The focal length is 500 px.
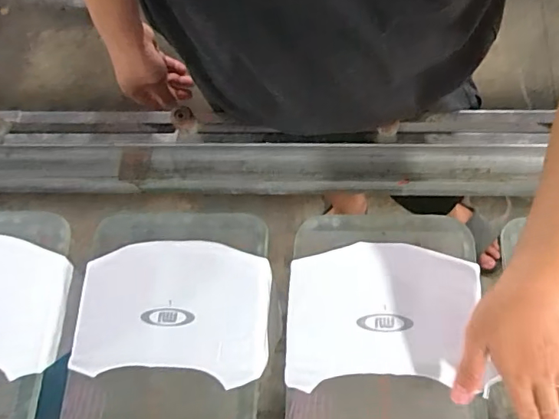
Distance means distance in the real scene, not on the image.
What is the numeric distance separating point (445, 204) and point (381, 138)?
38.8cm

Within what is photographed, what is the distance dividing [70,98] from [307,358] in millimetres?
1474

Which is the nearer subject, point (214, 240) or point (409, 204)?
point (214, 240)

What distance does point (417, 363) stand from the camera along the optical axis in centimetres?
50.1

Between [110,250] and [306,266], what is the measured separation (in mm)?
225

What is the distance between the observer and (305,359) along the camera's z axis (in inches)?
20.66

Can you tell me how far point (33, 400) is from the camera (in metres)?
0.56

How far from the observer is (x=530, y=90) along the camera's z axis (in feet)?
4.67

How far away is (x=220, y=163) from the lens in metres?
0.61

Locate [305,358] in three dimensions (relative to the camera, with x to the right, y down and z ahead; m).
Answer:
(0.028, 0.155, 0.525)

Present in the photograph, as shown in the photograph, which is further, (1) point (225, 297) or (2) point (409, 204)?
(2) point (409, 204)

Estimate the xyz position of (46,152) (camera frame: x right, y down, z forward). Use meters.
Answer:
(-0.289, -0.073, 0.656)

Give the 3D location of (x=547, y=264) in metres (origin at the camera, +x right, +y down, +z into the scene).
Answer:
(0.215, 0.045, 0.383)

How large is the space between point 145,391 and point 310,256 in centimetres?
21.9

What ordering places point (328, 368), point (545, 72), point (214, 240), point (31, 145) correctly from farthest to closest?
point (545, 72) > point (31, 145) > point (214, 240) > point (328, 368)

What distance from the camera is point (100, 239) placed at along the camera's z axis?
1.964ft

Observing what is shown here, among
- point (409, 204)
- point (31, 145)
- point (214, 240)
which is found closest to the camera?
point (214, 240)

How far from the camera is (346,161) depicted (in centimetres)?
58.3

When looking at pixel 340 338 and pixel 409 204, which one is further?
pixel 409 204

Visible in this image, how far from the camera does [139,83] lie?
0.65 meters

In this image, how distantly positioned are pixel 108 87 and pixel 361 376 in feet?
5.05

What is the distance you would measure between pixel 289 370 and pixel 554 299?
0.27 m

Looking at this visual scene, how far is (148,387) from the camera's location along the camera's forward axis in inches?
21.33
